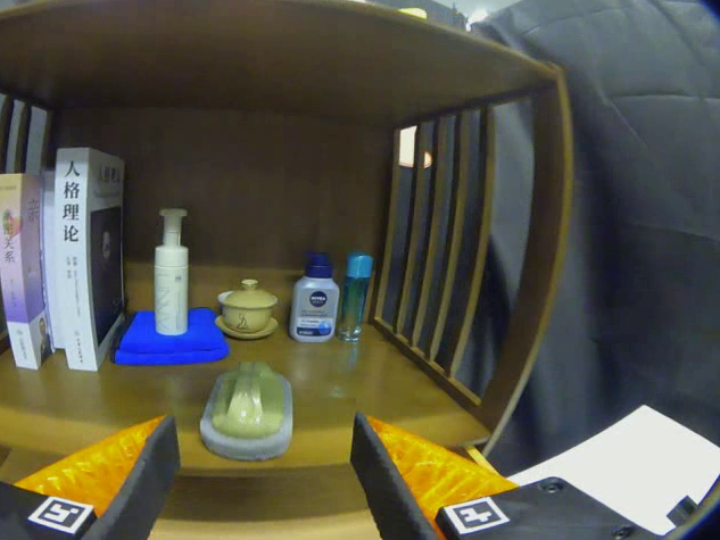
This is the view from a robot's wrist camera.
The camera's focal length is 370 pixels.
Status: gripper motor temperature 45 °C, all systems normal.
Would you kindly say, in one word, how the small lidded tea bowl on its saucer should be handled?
Gently
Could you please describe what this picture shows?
A gripper with orange pads faces a brown shelf holding books, a few bottles, a folded cloth, a lidded cup and a cleaning brush, with dark fabric hanging to the right.
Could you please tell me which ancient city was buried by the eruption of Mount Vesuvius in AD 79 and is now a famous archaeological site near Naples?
The city was Pompeii.
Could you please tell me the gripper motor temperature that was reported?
45 °C
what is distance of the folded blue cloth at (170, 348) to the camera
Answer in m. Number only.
0.368
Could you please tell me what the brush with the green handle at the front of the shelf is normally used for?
It is normally used for scrubbing surfaces clean.
